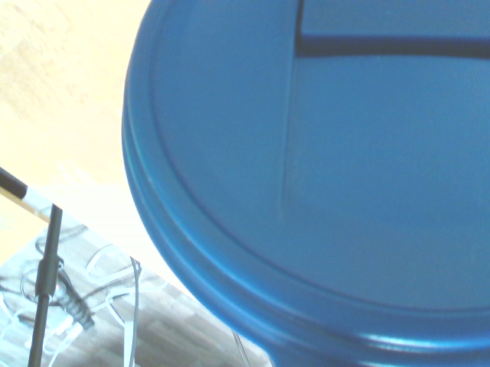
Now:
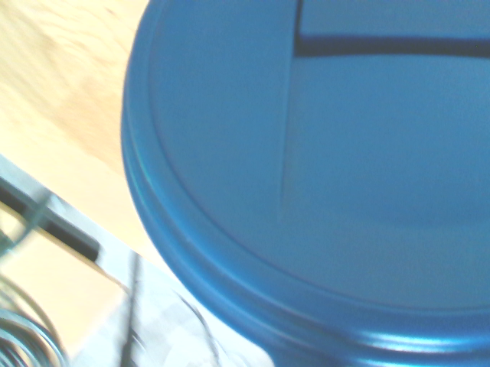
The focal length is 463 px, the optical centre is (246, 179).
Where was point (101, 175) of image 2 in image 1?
[33, 139]
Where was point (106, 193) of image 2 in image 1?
[38, 156]
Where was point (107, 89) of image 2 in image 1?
[43, 54]
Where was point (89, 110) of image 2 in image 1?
[22, 74]
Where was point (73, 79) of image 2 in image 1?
[5, 42]
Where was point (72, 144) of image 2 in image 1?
[2, 106]
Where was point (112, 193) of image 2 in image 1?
[45, 157]
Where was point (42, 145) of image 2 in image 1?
out of view
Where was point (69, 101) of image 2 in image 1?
[0, 63]
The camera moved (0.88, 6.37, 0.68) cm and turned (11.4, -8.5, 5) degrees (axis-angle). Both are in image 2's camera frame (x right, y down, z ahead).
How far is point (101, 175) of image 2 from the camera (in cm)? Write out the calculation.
Same point in image 1: (33, 139)
Lens distortion: small
Corrected for the turn = (33, 139) rotated by (-11.4, 8.5, -5) degrees = (112, 246)
Shift in y = 246 - 175 = 71 px
Pixels from centre = 246 - 179 = 67 px
Depth = (focal length · move down - pixels from centre · move ahead) / shift = (463 · 6.37 - 67 · 0.68) / 71 = (2949.31 - 45.56) / 71 = 2903.75 / 71 = 40.9 cm
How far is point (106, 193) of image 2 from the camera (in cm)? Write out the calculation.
Same point in image 1: (38, 156)
Lens distortion: small
Corrected for the turn = (38, 156) rotated by (-11.4, 8.5, -5) degrees = (117, 262)
Shift in y = 262 - 193 = 69 px
Pixels from centre = 262 - 179 = 83 px
Depth = (focal length · move down - pixels from centre · move ahead) / shift = (463 · 6.37 - 83 · 0.68) / 69 = (2949.31 - 56.44) / 69 = 2892.87 / 69 = 41.9 cm
